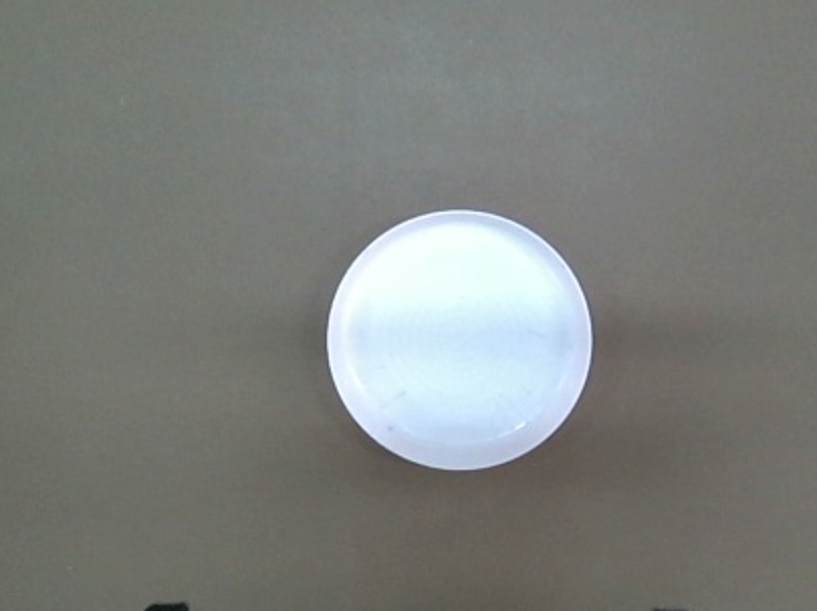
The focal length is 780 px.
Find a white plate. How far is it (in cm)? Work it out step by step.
Pixel: (458, 331)
Endpoints: (327, 339), (590, 339)
Apparent size = 590 − 327 = 263 px
Actual size ≈ 18.3 cm
Distance from the camera = focal length × actual size / apparent size = 780 × 18.3 / 263 = 54.3 cm
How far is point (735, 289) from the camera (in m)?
0.555
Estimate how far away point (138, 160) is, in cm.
53.5
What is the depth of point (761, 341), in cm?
56.3
